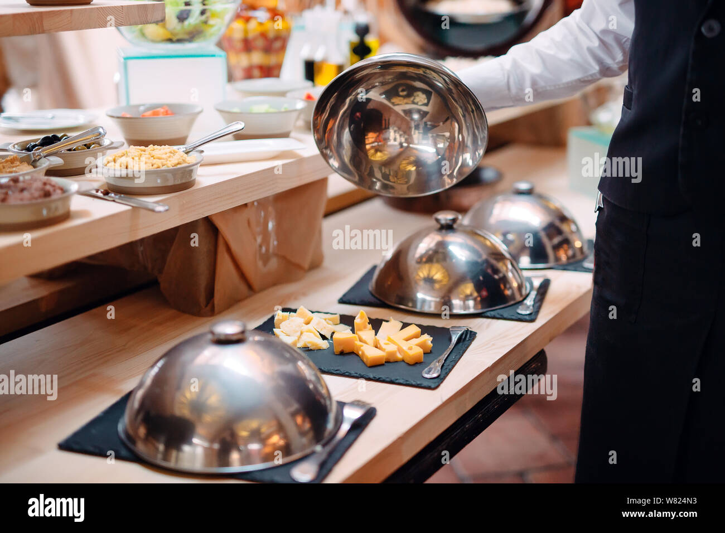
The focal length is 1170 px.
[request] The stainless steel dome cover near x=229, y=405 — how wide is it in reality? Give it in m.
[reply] about 0.24 metres
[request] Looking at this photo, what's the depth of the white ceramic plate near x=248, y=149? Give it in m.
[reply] about 1.69 metres
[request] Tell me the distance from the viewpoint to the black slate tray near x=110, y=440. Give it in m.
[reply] about 1.39 metres
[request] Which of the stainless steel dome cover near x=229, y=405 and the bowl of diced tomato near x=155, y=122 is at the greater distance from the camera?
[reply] the bowl of diced tomato
